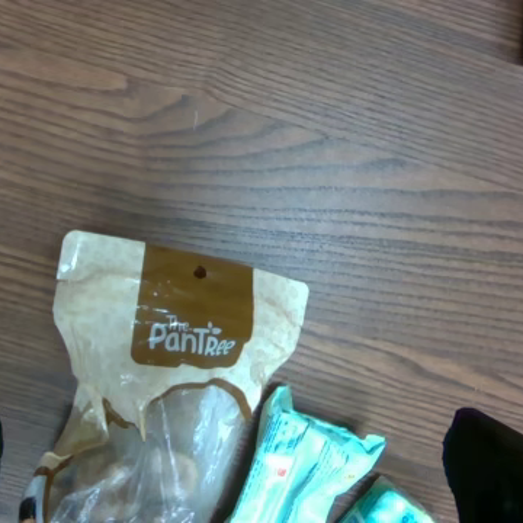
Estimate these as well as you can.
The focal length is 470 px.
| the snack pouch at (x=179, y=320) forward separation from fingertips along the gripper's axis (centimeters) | 14.2 |
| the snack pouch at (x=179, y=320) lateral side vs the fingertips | left |
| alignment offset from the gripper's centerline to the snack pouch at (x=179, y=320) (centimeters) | left: 2.0, down: 6.6 |
